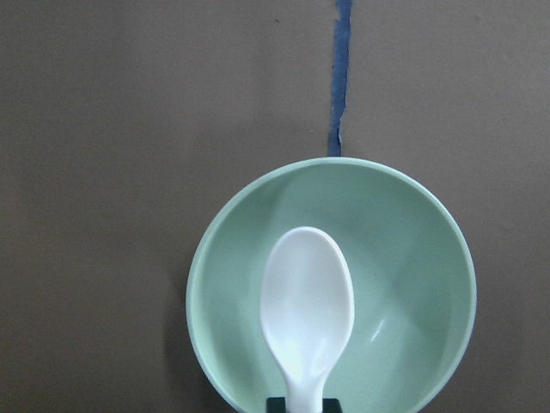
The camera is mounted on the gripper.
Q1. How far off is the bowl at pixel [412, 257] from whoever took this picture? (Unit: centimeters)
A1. Roughly 21.8cm from the viewpoint.

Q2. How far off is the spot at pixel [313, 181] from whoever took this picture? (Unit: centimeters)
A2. Roughly 21.2cm from the viewpoint.

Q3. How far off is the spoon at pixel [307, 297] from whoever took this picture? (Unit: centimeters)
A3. Roughly 16.2cm from the viewpoint.

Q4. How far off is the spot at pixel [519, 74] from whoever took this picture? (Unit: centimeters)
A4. Roughly 23.7cm from the viewpoint.

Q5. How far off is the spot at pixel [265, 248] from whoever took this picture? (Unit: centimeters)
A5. Roughly 22.5cm from the viewpoint.

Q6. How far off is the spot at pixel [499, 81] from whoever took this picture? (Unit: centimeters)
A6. Roughly 23.6cm from the viewpoint.

